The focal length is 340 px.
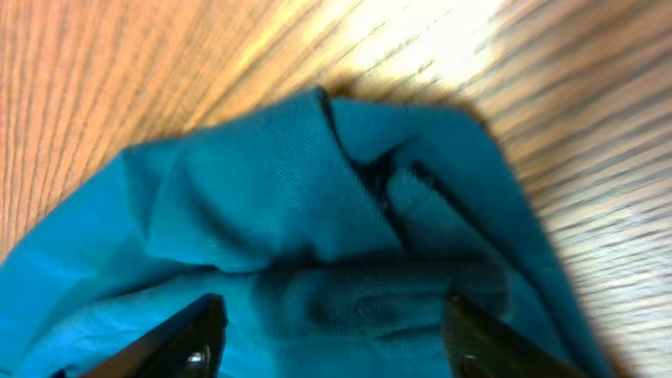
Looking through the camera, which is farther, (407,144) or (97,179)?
(97,179)

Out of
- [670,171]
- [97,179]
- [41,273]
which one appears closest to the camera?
[670,171]

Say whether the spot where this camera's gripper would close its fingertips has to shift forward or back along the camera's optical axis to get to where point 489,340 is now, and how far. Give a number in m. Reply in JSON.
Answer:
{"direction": "back", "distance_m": 0.026}

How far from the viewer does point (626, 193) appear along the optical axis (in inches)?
3.52

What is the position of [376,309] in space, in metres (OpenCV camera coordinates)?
(0.014, 0.039, 0.108)

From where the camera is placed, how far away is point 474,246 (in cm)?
10.2

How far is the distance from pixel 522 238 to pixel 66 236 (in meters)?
0.257

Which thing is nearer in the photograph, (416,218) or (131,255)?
(416,218)

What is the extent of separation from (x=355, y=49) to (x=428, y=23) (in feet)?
0.075

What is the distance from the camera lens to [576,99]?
8.6 cm

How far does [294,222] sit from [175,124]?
8.1cm

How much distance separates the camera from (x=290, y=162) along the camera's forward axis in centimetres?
10.2

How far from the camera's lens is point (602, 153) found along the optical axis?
8.8 cm

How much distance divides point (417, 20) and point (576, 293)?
9.6 centimetres

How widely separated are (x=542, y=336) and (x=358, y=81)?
99 millimetres

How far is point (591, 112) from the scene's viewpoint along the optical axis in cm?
8.5

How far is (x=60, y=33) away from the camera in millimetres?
161

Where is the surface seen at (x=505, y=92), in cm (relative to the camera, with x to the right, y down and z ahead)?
(4.7, -2.6, 9.2)

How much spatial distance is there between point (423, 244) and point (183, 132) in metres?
0.114

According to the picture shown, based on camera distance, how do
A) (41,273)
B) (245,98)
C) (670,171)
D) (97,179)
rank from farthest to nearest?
(41,273), (97,179), (245,98), (670,171)

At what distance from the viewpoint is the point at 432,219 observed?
102 millimetres

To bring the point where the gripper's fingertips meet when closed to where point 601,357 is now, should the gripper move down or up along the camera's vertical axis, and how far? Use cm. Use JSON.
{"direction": "down", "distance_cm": 1.9}

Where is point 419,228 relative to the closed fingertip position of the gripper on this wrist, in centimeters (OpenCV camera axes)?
(2.7, -2.2, 1.0)

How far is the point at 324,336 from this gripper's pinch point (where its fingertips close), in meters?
0.020

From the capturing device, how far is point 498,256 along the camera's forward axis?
0.102 metres

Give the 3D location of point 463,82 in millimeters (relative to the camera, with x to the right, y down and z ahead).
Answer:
(37, -30, 95)
